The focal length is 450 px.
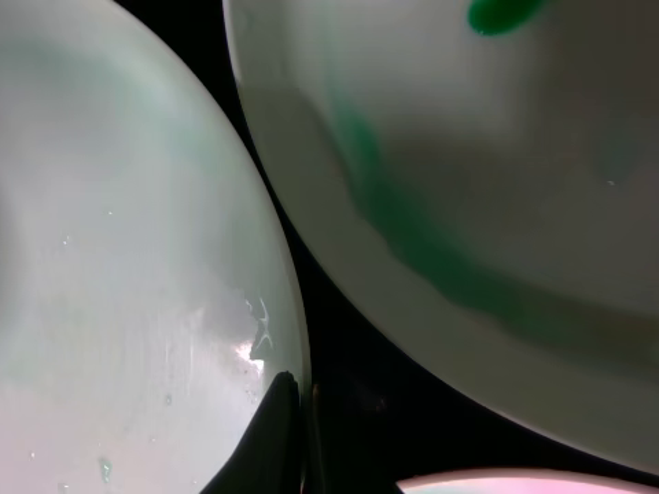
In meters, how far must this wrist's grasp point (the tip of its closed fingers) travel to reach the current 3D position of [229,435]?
0.03

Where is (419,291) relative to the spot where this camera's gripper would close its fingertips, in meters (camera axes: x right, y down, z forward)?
(0.027, -0.024, 0.007)

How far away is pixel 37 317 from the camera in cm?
12.4

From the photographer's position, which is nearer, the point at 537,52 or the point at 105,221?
the point at 537,52

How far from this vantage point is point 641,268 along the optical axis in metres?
0.10

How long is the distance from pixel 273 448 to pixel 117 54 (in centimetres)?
10.1

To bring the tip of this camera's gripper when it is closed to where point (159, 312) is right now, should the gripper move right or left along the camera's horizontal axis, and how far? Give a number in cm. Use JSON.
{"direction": "left", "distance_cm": 3.8}

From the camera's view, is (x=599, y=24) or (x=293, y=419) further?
(x=599, y=24)

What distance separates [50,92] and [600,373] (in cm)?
15.1

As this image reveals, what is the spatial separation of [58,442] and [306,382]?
8.2 centimetres

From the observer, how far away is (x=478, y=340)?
10.1cm

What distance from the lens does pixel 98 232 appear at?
0.12m

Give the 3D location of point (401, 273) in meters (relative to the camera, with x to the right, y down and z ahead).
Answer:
(0.016, 0.006, 0.102)

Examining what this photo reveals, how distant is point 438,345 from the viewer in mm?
100

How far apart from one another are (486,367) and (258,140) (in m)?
0.07

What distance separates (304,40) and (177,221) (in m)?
0.05

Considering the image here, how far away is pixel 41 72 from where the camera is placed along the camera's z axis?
0.11 metres

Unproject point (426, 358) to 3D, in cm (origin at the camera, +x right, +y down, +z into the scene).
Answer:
(2.1, 2.5, 10.0)

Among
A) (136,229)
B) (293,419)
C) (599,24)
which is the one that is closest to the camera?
(293,419)

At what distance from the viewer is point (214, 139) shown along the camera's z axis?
4.25 inches

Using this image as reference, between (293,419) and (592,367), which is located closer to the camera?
(293,419)

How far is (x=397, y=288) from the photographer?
0.10m

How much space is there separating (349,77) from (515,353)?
7.1cm

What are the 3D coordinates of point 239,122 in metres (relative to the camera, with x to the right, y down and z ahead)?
(-0.022, -0.031, 0.109)

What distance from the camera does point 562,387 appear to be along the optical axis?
98mm

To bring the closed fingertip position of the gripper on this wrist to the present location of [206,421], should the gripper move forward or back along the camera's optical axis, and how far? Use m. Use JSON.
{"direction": "forward", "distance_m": 0.022}

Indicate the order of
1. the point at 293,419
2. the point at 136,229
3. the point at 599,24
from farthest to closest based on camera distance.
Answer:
the point at 136,229 → the point at 599,24 → the point at 293,419
